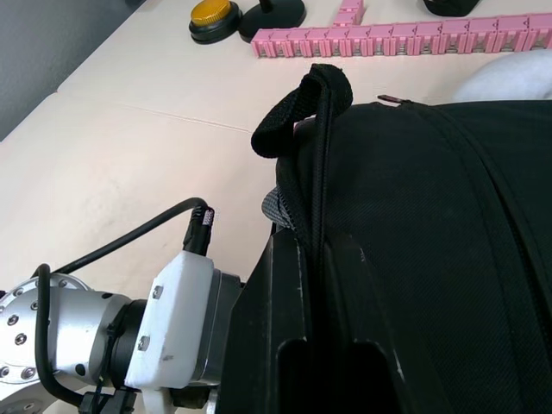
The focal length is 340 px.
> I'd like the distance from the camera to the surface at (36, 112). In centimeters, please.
54.7
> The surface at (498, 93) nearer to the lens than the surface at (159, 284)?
No
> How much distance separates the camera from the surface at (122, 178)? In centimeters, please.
38.1
